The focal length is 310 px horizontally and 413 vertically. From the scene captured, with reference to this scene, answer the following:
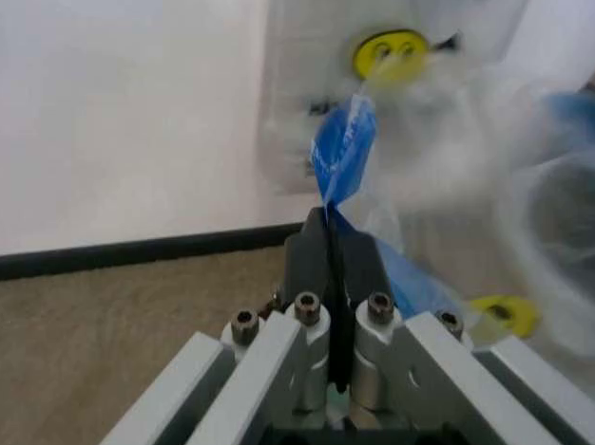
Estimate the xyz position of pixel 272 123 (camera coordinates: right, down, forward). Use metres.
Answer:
(-0.034, -0.103, 0.430)

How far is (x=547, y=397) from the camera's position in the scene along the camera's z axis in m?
0.06

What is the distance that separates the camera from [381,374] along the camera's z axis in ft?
0.29

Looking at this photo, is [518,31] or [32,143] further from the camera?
[518,31]

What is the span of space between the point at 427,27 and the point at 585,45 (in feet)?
1.24

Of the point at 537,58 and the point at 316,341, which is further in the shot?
the point at 537,58

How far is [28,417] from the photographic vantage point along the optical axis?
1.508 ft

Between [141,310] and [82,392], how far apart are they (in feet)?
0.41

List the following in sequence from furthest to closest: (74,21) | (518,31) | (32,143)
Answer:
(518,31)
(32,143)
(74,21)

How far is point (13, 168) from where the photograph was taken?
1.371ft

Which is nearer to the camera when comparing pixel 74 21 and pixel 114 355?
pixel 74 21

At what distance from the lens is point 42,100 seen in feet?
1.22

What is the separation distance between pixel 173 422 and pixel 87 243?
59.2 centimetres

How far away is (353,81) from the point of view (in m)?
0.42

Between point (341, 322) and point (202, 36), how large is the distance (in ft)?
1.18

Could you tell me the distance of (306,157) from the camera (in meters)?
0.47

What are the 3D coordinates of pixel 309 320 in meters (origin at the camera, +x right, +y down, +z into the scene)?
(0.004, 0.021, 0.087)

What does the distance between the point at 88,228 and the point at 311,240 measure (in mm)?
538

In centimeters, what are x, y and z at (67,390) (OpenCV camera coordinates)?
(-36.5, 20.1, 48.5)

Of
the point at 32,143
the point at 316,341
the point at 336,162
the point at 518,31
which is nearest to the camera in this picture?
the point at 316,341

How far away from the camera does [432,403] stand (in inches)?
2.74

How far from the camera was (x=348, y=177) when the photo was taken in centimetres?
14.1
